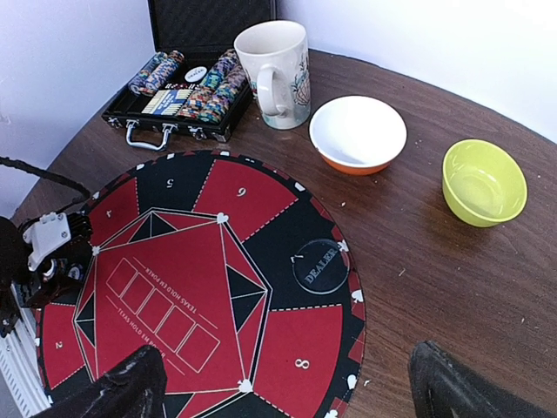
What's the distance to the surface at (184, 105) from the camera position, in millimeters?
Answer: 442 mm.
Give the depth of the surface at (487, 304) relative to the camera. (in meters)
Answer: 0.263 m.
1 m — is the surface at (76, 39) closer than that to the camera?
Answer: Yes.
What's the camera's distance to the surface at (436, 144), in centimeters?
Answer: 37.5 cm.
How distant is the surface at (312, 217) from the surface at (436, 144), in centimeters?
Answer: 20.9 cm.
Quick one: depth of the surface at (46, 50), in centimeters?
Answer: 43.5 cm.
